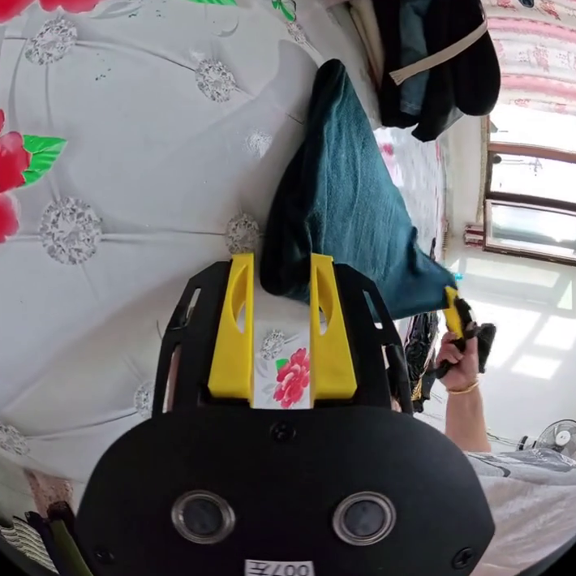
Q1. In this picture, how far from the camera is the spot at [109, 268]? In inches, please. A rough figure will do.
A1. 5in

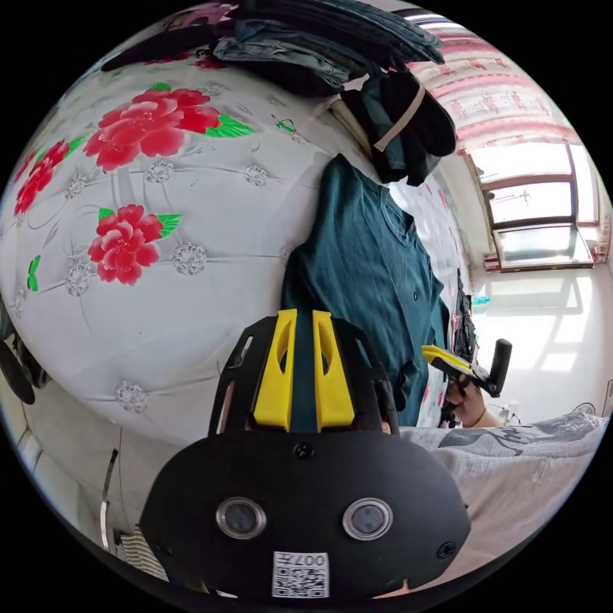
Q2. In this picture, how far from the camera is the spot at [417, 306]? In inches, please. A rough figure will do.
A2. 21in

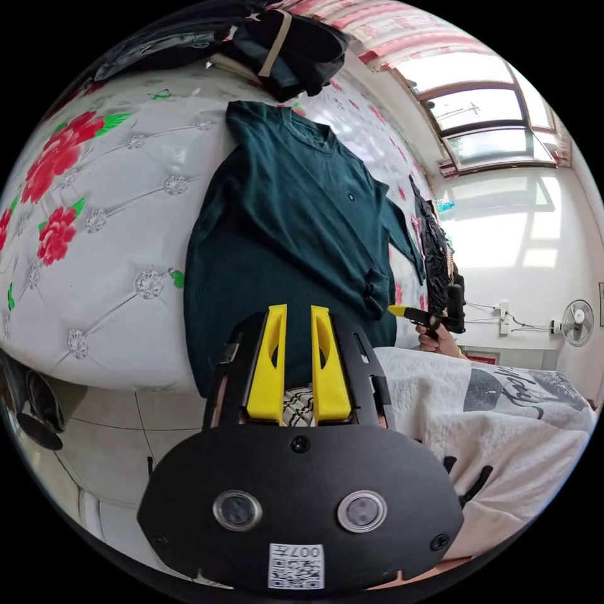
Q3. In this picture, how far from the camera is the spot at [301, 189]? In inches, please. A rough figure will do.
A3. 14in

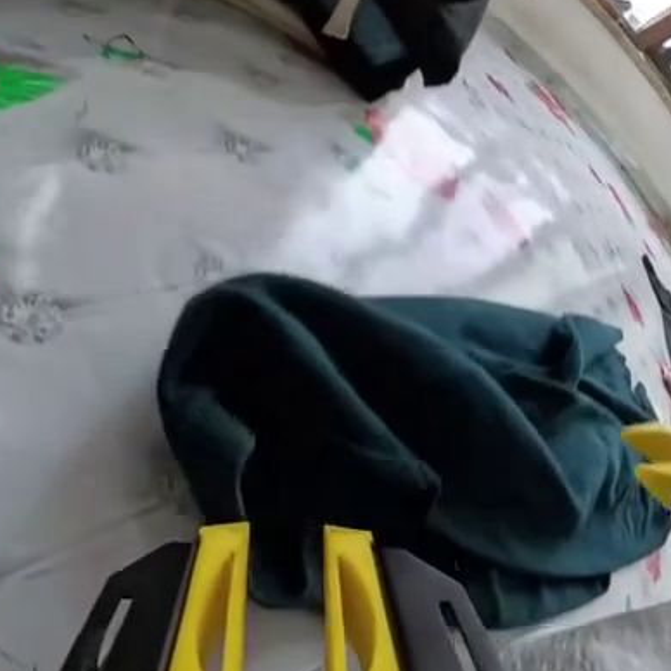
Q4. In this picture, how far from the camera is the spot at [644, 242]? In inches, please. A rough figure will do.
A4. 72in

